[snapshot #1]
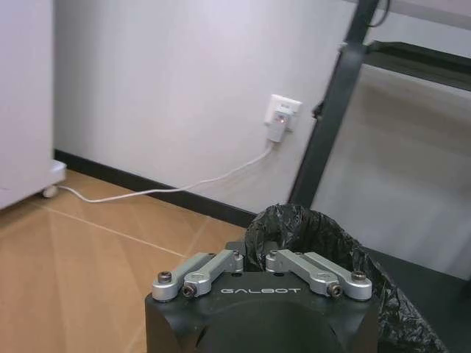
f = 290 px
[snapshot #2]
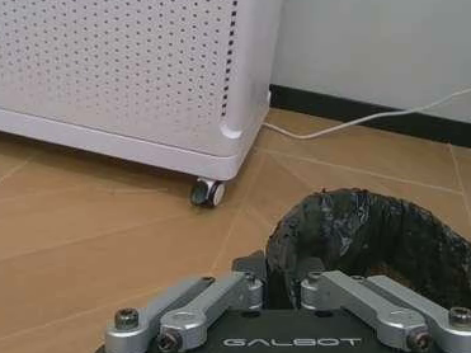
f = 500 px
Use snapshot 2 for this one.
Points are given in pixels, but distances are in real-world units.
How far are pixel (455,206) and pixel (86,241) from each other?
67.0 cm.
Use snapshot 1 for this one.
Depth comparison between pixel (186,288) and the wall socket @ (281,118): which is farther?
The wall socket @ (281,118).
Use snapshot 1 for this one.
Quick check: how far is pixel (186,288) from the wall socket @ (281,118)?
69.5 cm.
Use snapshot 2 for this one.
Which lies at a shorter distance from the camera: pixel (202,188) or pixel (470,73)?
Pixel (202,188).
